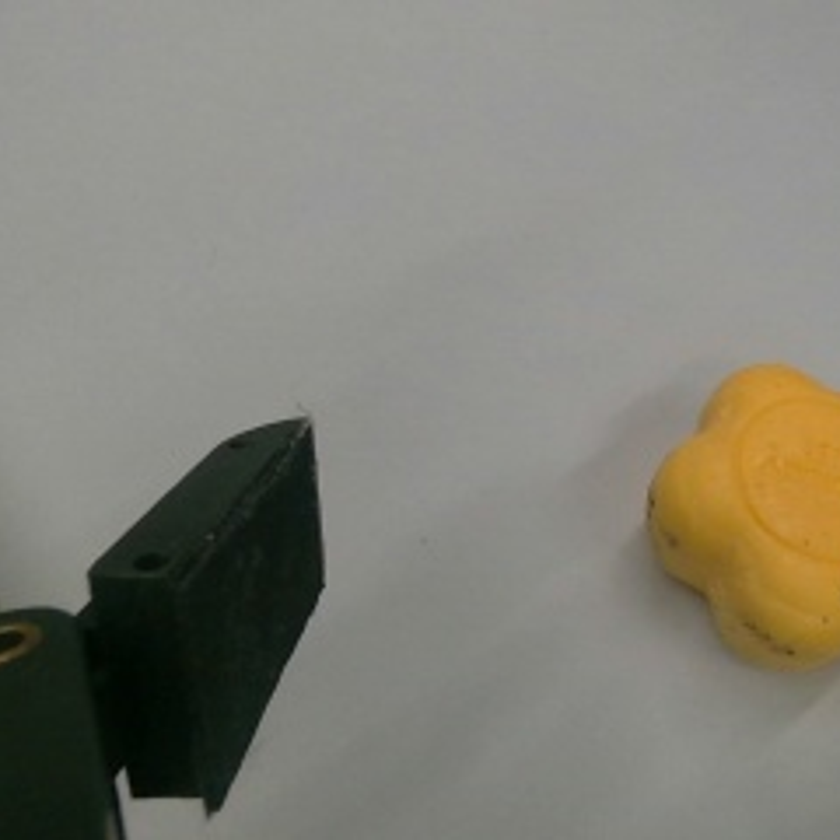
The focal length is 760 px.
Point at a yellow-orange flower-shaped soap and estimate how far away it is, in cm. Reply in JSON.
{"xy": [775, 516], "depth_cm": 14.7}
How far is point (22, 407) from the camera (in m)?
0.199
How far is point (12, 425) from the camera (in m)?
0.196
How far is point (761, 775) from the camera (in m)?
0.154
